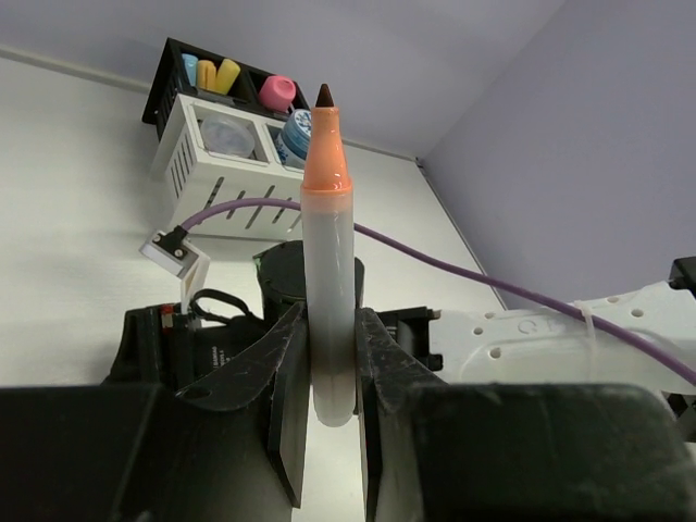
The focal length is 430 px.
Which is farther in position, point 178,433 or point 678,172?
point 678,172

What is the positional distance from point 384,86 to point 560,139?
0.364 meters

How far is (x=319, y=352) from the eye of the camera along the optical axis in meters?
0.114

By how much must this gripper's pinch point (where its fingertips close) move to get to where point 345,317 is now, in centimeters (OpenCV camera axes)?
(0.4, -0.2, -2.6)

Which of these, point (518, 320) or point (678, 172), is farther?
point (678, 172)

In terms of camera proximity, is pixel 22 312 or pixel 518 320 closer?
pixel 518 320

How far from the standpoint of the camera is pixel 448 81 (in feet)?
2.949

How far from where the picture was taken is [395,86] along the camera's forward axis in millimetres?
856

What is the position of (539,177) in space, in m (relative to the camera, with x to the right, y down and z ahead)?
(0.386, -0.183, 0.866)

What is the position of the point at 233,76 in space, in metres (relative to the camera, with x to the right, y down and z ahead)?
(-0.152, -0.246, 0.545)

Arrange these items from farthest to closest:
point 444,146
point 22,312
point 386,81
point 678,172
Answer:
point 444,146
point 386,81
point 678,172
point 22,312

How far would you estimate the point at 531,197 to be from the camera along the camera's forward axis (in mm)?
880

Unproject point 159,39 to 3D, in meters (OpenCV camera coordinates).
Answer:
(-0.280, -0.332, 0.614)

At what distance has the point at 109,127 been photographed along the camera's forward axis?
547 mm

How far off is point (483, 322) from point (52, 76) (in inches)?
23.82

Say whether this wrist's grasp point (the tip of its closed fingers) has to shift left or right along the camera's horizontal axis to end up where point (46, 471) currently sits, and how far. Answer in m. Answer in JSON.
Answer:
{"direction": "left", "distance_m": 0.016}

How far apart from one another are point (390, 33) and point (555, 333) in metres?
0.656

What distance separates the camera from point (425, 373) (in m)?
0.084

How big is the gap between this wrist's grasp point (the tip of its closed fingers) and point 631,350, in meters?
0.224

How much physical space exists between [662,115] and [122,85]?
0.864 meters

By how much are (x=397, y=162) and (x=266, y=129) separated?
0.510 meters

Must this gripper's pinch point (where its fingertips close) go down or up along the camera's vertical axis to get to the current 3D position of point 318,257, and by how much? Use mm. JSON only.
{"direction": "up", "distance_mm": 19}

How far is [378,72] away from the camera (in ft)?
2.670

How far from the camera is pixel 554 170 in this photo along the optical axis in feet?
2.767

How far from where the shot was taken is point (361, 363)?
0.094 m

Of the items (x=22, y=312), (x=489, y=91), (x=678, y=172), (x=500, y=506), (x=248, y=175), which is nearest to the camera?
(x=500, y=506)

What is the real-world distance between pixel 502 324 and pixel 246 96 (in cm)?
42.8
